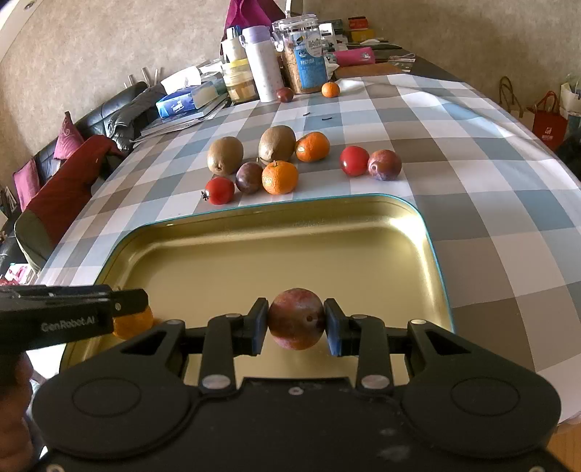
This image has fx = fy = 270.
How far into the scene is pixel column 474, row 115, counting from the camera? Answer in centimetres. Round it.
Roughly 35 cm.
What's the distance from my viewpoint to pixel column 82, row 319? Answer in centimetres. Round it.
Roughly 10 cm.
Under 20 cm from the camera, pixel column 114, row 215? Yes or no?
No.
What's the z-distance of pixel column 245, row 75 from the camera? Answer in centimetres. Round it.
Roughly 58 cm.
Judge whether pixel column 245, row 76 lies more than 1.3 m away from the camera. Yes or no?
No.
